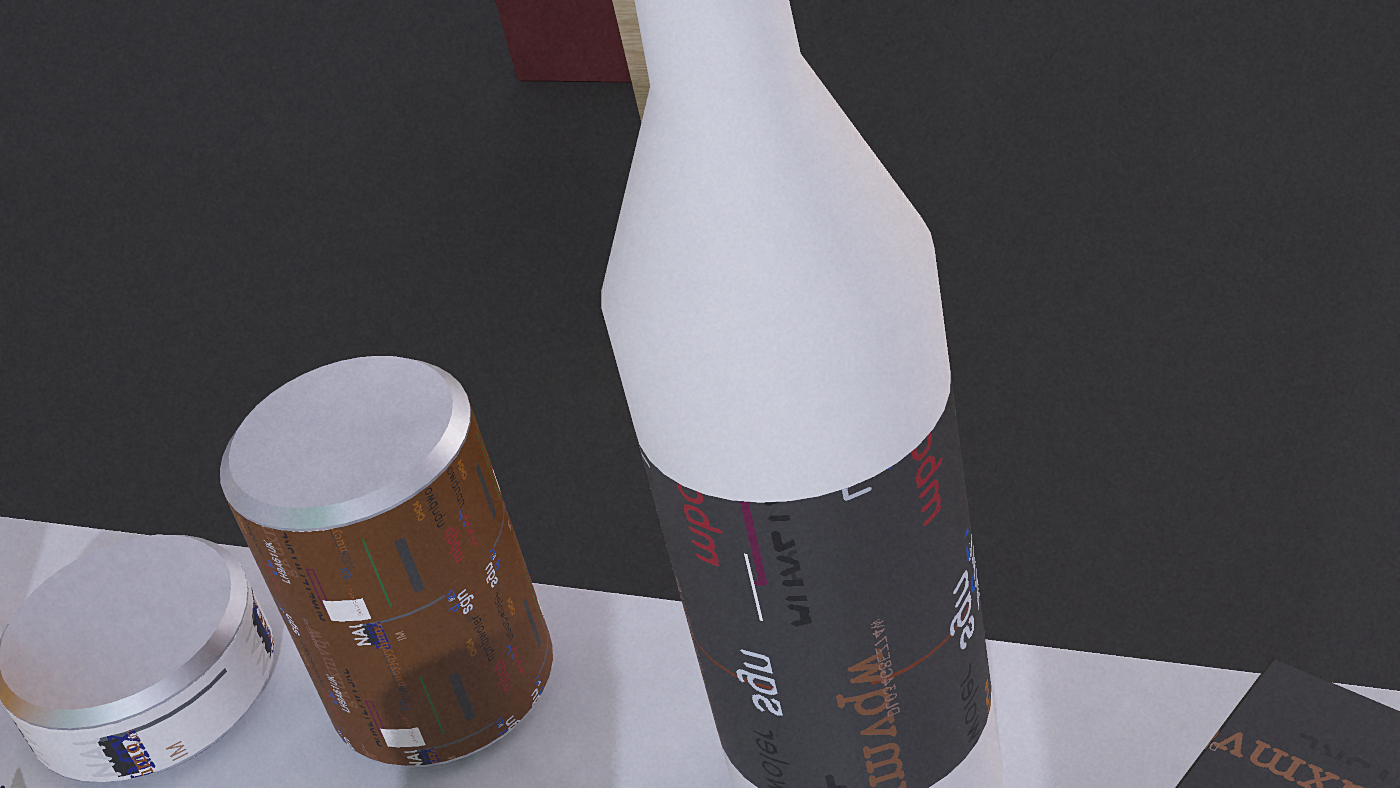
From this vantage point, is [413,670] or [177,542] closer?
[413,670]

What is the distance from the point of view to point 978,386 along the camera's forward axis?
6.193 feet

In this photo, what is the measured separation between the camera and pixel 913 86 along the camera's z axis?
7.783 feet

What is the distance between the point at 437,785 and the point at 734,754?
0.118 meters

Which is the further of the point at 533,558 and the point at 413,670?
the point at 533,558

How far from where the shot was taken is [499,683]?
55.4 centimetres

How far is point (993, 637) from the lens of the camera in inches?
63.81

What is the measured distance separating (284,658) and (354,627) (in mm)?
104

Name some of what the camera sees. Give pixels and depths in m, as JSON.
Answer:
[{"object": "can", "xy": [135, 658], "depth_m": 0.577}]

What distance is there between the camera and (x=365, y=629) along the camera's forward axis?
523mm

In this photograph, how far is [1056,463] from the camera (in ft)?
5.832

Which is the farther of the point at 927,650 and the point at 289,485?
the point at 289,485

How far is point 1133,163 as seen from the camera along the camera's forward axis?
84.47 inches

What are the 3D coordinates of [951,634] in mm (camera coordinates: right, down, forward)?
(62, 59, 453)

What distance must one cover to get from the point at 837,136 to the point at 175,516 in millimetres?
1704

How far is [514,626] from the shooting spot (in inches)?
21.79

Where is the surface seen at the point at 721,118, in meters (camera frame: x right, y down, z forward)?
(0.004, -0.056, 0.369)

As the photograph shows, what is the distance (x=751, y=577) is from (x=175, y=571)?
260 millimetres
